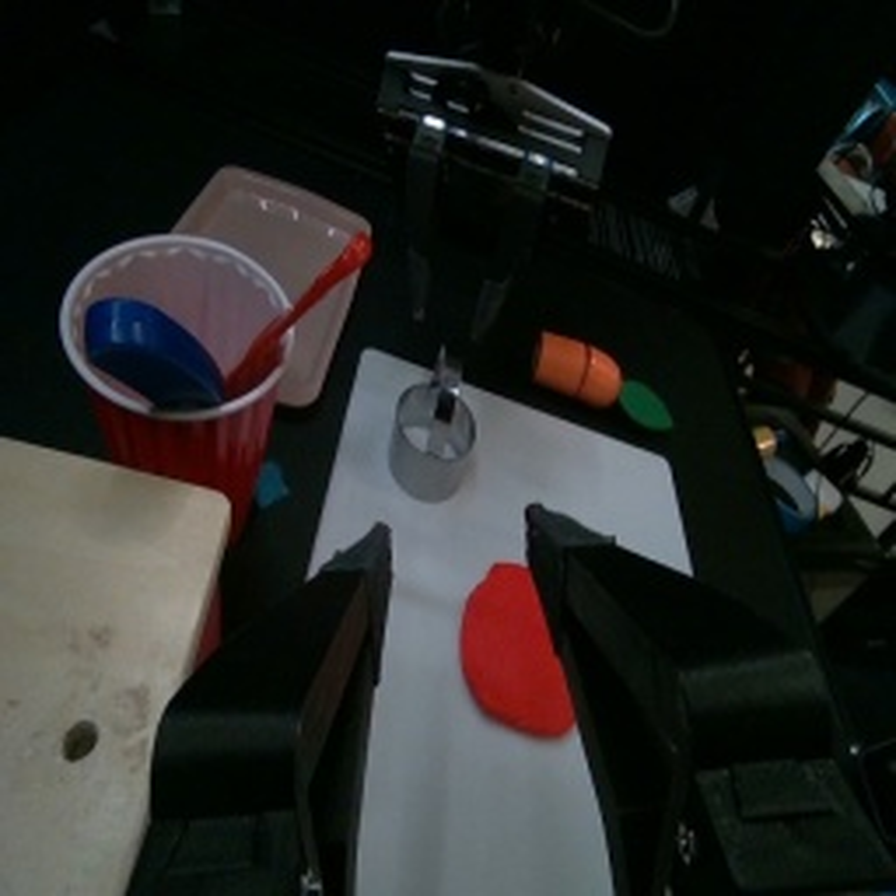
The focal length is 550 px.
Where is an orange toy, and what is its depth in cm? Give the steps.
Location: (579, 362)
Opposite edges: (536, 354), (621, 388)
Size in the image = √((621 - 536)² + (388 - 354)²) = 92 px
Actual size ≈ 7.4 cm
Distance from the camera = focal length · actual size / size in the image = 550 · 7.4 / 92 = 44.2 cm
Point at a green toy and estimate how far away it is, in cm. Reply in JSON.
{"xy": [649, 407], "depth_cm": 47.9}
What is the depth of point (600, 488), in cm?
42.1
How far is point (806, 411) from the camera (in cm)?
107.8
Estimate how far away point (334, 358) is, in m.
0.414
